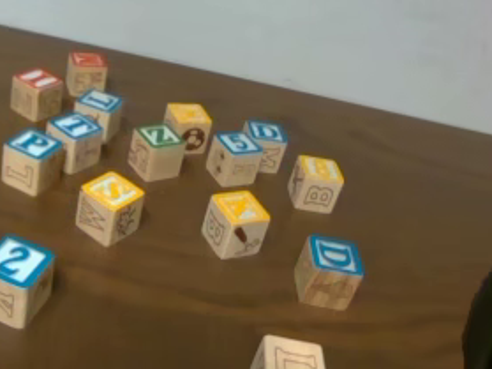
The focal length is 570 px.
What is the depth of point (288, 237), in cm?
40.5
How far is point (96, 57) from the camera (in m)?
0.51
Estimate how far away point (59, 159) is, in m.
0.39
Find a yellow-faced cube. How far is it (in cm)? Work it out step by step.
Location: (110, 205)
Opposite edges: (81, 188), (136, 227)
Size in the image = √((136 - 81)² + (227 - 188)²) = 67 px
True size ≈ 4.4 cm
Distance = focal length × true size / size in the image = 570 × 4.4 / 67 = 37.4 cm
